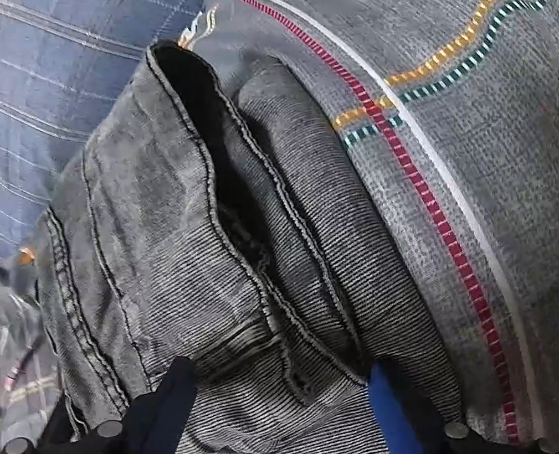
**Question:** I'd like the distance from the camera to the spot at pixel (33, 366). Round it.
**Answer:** 0.48 m

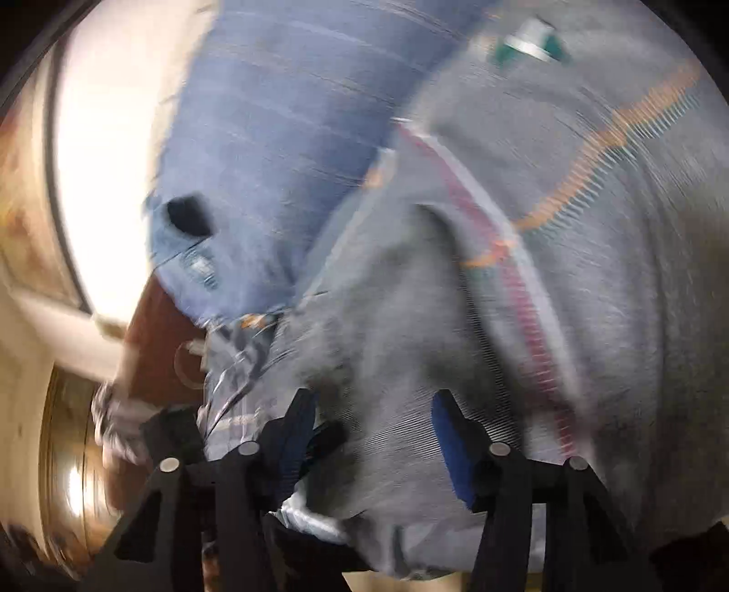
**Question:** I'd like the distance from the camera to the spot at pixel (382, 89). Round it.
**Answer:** 0.30 m

